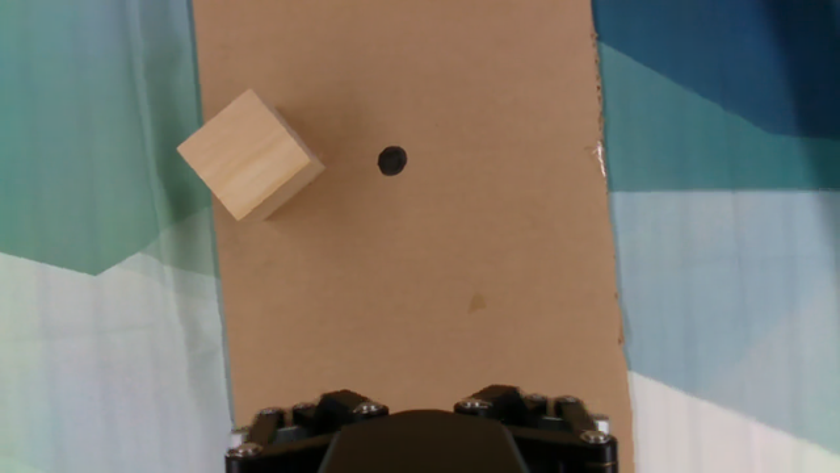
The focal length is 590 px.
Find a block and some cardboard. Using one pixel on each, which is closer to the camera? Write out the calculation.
Block: pixel (246, 153), depth ≈ 36.8 cm
Cardboard: pixel (418, 284), depth ≈ 42.8 cm
Depths: 36.8 < 42.8
Closer: block
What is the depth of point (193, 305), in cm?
43.4
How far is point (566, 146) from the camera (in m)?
0.430
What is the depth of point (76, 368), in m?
0.437
